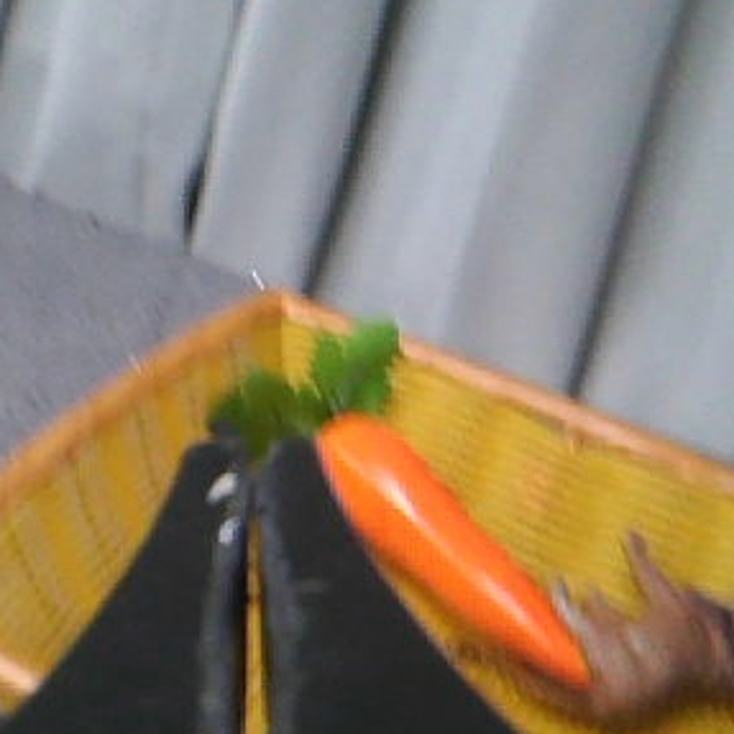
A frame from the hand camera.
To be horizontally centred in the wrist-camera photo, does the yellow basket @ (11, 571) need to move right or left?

Right

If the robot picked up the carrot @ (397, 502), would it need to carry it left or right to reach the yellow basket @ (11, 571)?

Left

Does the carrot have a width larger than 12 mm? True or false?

True

